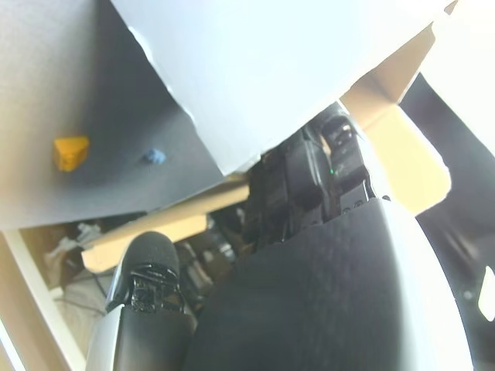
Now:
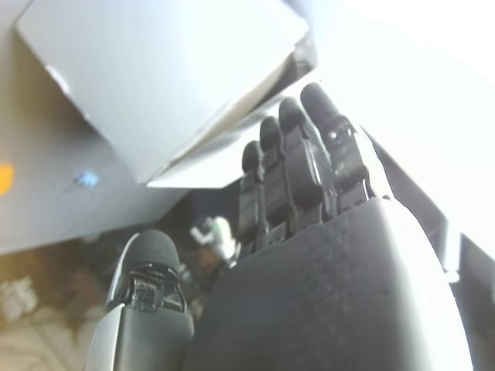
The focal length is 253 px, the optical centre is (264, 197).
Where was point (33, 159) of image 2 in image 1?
[108, 133]
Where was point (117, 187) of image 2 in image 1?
[182, 166]
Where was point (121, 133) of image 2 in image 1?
[206, 111]
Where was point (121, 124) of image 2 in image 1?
[207, 100]
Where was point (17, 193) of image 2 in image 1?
[92, 165]
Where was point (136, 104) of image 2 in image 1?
[227, 76]
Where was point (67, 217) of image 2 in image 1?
[135, 191]
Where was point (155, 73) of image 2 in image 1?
[254, 35]
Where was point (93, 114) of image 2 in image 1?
[176, 87]
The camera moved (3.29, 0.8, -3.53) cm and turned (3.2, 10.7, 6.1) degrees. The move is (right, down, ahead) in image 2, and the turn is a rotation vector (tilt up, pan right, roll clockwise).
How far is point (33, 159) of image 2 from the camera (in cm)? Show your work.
Same point in image 1: (108, 133)
Lens distortion: small
With the camera's turn undone = (108, 133) rotated by (-3.2, -10.7, -6.1) degrees = (29, 161)
Disparity in x = 29 - 33 = -4 px, too small to triangulate
Estimated depth ≈ 30.0 cm
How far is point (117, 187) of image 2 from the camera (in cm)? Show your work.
Same point in image 1: (182, 166)
Lens distortion: small
With the camera's turn undone = (182, 166) rotated by (-3.2, -10.7, -6.1) degrees = (124, 190)
Disparity in x = 124 - 117 = 7 px, too small to triangulate
Estimated depth ≈ 49.4 cm
